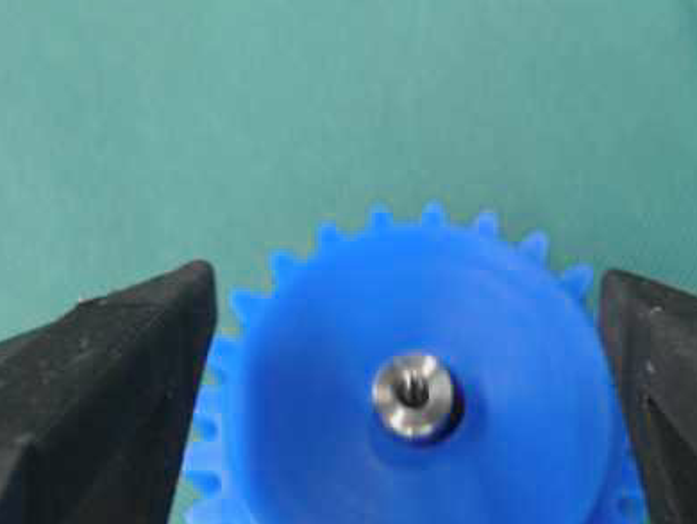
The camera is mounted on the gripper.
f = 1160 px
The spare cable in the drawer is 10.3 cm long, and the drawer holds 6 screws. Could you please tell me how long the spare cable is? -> 10.3 cm
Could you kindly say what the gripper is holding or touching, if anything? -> Its fingers are around the blue gear, but contact isn't clear.
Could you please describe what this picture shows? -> A close-up of a blue toothed gear with a silver metal shaft at its centre, in front of a green surface, with a dark gripper finger on either side.
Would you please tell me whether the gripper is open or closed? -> The gripper is open, with its fingers spread apart.
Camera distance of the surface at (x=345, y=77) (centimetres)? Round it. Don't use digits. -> twenty-five centimetres
